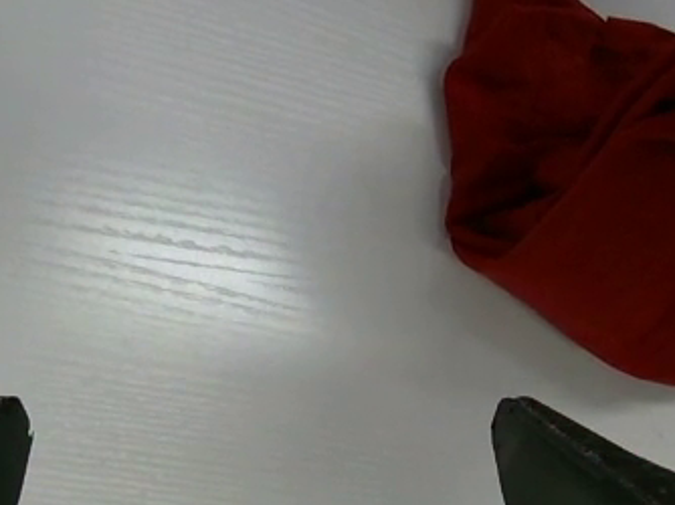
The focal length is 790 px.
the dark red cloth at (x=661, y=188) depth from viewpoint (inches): 11.5
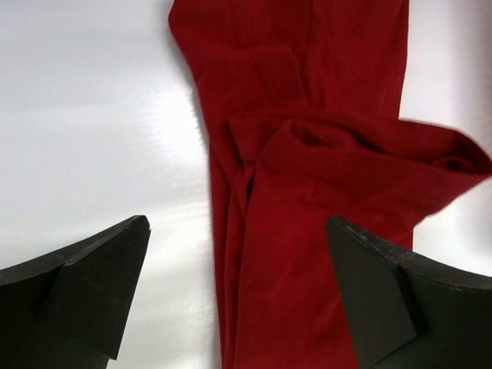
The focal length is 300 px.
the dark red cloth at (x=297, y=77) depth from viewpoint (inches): 8.2
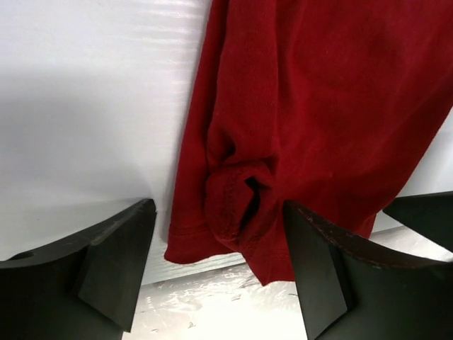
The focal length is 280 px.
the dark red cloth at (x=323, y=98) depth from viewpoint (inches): 5.7
